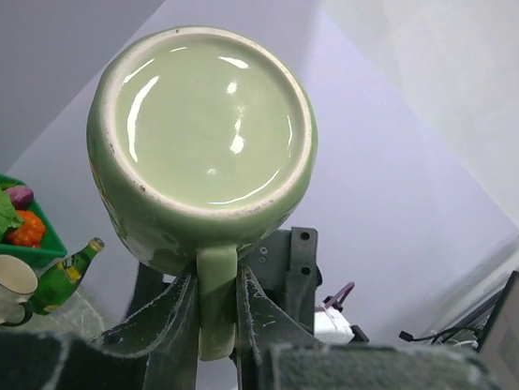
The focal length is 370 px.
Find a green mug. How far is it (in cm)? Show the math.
Position in the image: (201, 133)
Opposite edges: (87, 135), (280, 224)
Apparent size = sqrt((280 - 87)**2 + (224 - 135)**2) = 213 px
Physical size ~ 6.4 cm
Distance from the camera = focal length * physical size / apparent size = 370 * 6.4 / 213 = 11.1 cm
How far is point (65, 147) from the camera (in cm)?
94.5
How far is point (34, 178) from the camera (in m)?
0.962
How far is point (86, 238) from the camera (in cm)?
94.4
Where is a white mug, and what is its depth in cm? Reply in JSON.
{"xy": [6, 281], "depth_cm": 58.6}
